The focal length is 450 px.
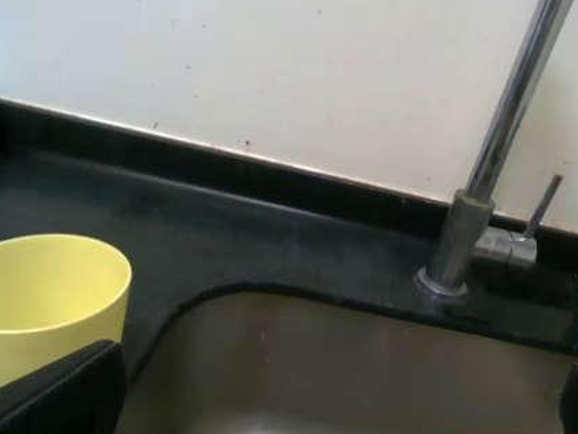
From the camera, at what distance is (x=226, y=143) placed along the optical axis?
0.513 m

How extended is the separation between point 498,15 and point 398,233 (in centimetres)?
24.2

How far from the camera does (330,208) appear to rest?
19.62 inches

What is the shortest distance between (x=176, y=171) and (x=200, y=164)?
2.6 centimetres

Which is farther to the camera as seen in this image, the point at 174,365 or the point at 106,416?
the point at 174,365

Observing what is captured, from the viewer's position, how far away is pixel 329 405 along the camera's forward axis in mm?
308

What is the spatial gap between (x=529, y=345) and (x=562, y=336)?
0.210 ft

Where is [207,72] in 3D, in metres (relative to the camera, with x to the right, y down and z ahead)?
(-0.084, -0.151, 0.485)

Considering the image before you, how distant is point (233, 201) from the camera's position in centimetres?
48.0

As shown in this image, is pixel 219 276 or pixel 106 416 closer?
pixel 106 416

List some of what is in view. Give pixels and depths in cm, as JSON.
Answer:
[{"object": "faucet", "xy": [497, 172], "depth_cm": 37.7}]

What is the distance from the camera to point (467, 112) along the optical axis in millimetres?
459

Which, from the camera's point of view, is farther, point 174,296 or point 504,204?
point 504,204

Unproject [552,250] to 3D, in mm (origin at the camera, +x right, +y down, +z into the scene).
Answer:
(307, 39, 488)

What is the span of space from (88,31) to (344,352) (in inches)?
16.14

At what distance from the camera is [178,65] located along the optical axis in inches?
19.16

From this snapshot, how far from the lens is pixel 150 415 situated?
266 mm

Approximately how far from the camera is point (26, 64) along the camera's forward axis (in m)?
0.511
